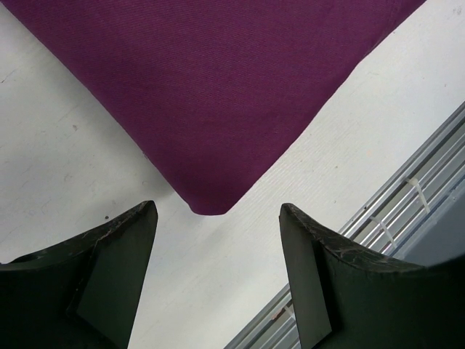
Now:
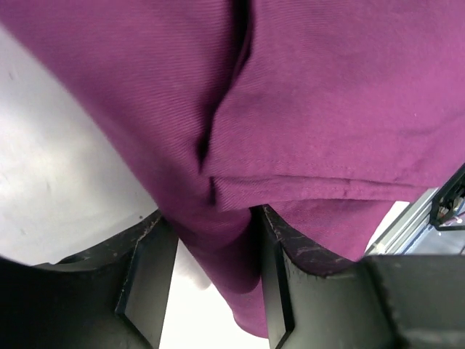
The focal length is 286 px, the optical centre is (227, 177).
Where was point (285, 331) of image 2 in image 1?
on the gripper
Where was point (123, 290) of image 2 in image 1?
on the gripper
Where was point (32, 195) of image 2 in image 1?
out of view
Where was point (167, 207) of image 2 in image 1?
on the gripper
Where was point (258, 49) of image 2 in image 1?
out of view
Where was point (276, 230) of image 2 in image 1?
on the gripper
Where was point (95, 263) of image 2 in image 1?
on the gripper
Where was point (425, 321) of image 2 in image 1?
on the gripper
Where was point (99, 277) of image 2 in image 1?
on the gripper
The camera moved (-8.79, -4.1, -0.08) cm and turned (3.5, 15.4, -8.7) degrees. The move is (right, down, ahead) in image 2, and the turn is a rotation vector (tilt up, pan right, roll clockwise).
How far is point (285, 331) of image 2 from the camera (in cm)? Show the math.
Same point in image 1: it moves with the camera, so can't triangulate
Depth ≈ 7.4 cm
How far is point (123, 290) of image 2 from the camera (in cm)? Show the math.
Same point in image 1: it moves with the camera, so can't triangulate
Depth ≈ 7.4 cm
